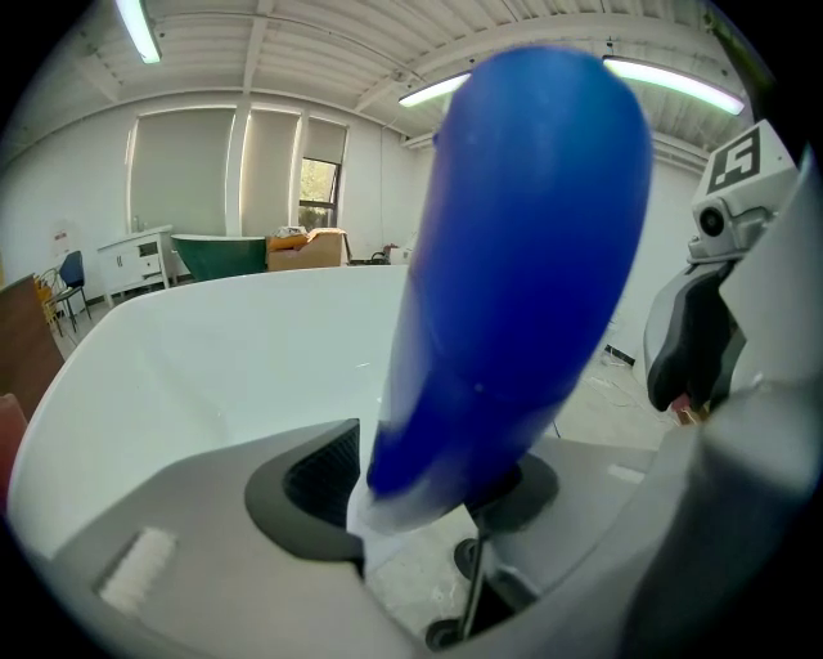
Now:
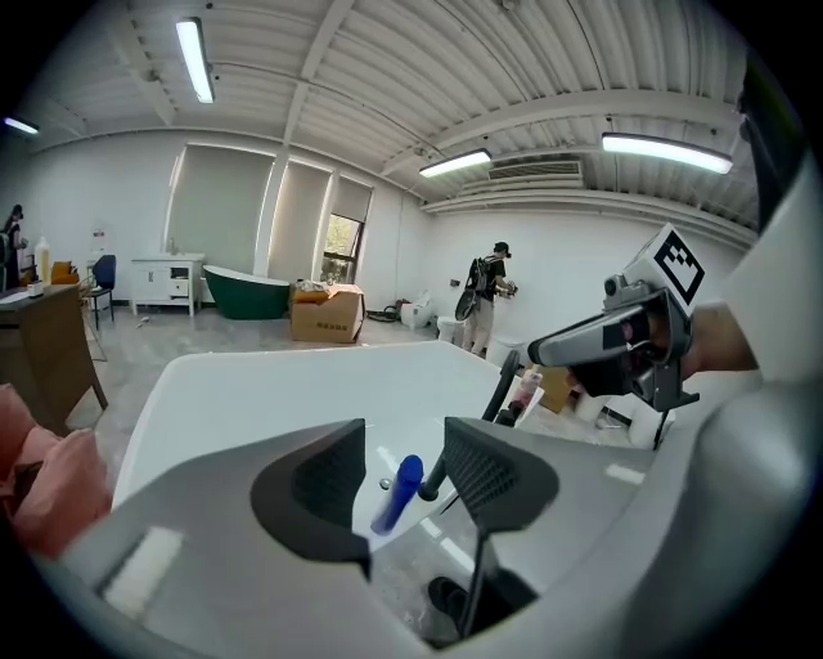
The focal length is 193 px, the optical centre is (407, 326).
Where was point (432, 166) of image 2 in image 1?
[413, 94]
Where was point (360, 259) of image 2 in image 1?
[340, 204]
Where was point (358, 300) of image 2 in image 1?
[340, 240]
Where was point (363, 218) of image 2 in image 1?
[339, 159]
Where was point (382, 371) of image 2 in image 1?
[373, 296]
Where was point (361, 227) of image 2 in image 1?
[339, 169]
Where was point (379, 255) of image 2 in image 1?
[361, 198]
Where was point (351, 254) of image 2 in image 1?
[330, 199]
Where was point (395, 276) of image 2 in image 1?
[380, 220]
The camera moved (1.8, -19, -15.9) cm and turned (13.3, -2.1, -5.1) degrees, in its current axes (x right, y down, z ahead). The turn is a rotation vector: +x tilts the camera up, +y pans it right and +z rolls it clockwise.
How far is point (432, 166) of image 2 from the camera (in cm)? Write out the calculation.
Match in image 1: (413, 94)
Lens distortion: too large to triangulate
Depth ≈ 235.4 cm
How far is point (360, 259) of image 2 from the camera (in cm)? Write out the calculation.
Match in image 1: (340, 204)
Lens distortion: too large to triangulate
Depth ≈ 375.2 cm
